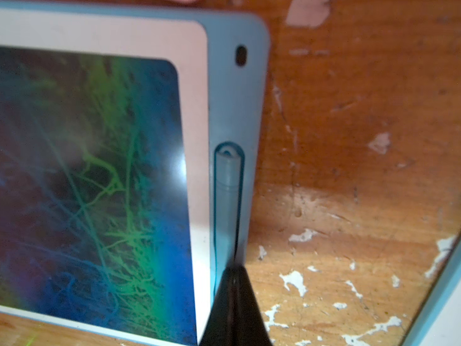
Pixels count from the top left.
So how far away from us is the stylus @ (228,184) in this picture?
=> About 8cm.
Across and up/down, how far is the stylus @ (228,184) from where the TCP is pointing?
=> Left by 0cm and up by 5cm.
